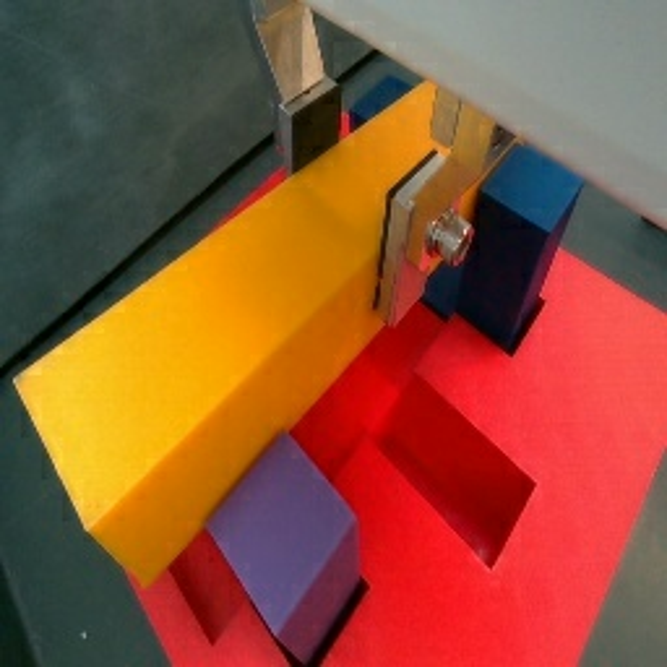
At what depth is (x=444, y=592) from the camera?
0.491 ft

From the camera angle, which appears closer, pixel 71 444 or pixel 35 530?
pixel 71 444

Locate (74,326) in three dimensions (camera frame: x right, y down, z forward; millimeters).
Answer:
(-183, -5, 294)

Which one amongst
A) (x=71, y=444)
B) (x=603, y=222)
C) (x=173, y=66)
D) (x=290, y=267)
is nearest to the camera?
(x=71, y=444)

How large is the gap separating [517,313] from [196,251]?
13.5 cm

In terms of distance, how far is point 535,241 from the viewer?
15.5cm

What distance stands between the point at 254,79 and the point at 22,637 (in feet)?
1.096

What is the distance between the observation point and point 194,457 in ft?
0.319

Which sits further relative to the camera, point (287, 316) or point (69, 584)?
point (69, 584)

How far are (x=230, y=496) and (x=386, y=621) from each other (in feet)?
0.238

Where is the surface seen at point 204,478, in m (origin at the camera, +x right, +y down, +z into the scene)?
(-0.031, 0.027, 0.104)

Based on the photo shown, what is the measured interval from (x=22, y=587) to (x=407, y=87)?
27.8 cm

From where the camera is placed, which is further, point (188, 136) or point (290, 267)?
point (188, 136)

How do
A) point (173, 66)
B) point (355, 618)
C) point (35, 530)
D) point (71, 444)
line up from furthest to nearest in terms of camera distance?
point (173, 66)
point (35, 530)
point (355, 618)
point (71, 444)

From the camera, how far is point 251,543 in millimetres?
110

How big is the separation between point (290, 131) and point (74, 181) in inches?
9.59

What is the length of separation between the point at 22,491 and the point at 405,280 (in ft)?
0.817

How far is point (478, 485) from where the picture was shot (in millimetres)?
195

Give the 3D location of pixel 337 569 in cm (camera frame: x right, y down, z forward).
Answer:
(0.3, 5.0, 11.7)

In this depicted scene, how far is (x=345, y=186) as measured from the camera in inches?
5.21

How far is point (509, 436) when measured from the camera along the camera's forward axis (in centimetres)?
17.4

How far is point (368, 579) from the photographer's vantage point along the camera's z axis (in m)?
0.154

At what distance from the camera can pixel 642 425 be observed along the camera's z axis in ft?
0.559
